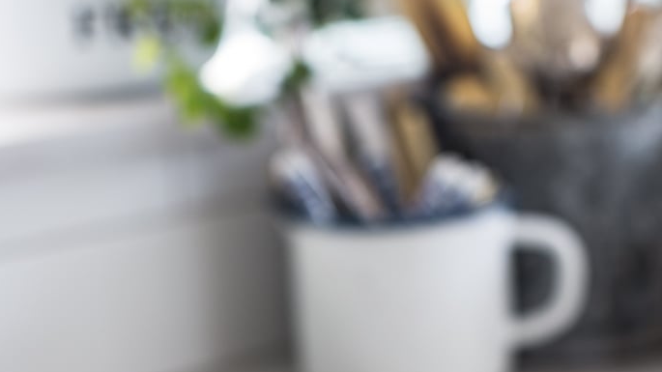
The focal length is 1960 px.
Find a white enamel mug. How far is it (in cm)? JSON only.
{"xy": [424, 304], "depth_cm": 76.7}
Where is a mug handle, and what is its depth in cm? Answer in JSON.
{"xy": [562, 278], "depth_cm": 78.9}
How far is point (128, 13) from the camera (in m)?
0.797
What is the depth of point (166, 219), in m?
0.827
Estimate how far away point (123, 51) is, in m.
0.814
